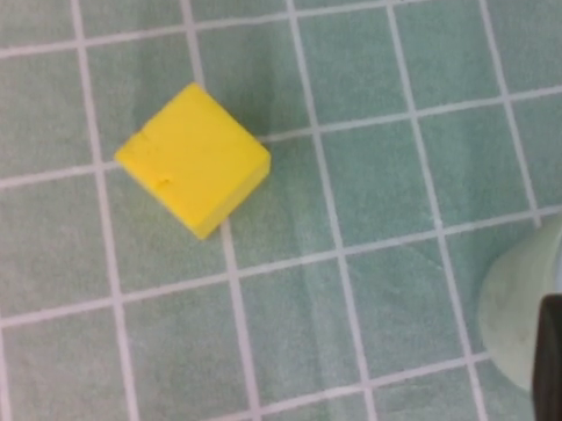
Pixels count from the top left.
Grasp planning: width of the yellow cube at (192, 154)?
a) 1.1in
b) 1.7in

b) 1.7in

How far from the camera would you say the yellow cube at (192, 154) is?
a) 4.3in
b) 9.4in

b) 9.4in

